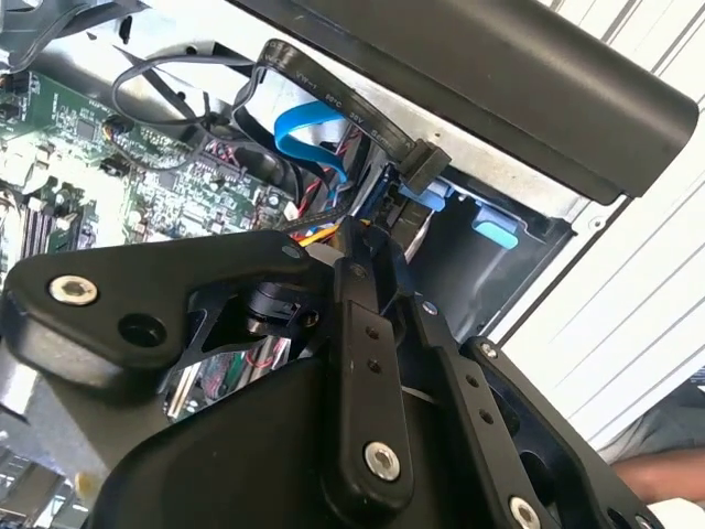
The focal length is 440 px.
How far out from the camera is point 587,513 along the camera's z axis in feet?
0.256

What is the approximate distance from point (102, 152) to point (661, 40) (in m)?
0.370

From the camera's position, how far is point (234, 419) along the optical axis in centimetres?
6.7

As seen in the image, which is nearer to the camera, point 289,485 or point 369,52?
point 289,485

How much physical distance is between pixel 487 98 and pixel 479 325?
98 millimetres

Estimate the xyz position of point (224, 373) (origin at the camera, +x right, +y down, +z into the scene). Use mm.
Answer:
(-87, 75, 297)

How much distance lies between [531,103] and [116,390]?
0.124m

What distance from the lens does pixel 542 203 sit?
140 mm

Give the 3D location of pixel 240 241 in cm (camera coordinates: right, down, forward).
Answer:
(-2.6, -0.5, 10.1)

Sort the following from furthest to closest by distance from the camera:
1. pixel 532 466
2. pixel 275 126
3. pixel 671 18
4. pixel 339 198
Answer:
pixel 671 18
pixel 339 198
pixel 275 126
pixel 532 466

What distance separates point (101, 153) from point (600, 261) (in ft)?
1.242

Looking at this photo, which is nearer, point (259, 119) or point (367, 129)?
point (367, 129)

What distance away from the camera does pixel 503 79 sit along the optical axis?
0.122 metres

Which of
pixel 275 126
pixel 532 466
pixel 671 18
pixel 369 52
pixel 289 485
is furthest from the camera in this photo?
pixel 671 18

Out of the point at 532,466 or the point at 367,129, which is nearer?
the point at 532,466

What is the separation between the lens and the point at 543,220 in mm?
156

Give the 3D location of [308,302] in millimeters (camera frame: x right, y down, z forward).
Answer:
(-11, 10, 108)

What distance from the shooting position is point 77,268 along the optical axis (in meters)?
0.072

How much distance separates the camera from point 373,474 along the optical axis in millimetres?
62

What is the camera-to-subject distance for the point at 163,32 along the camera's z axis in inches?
7.25

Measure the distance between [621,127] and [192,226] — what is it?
27.6 cm

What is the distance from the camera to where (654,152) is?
0.425ft

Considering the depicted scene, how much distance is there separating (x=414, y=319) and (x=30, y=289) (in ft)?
0.274
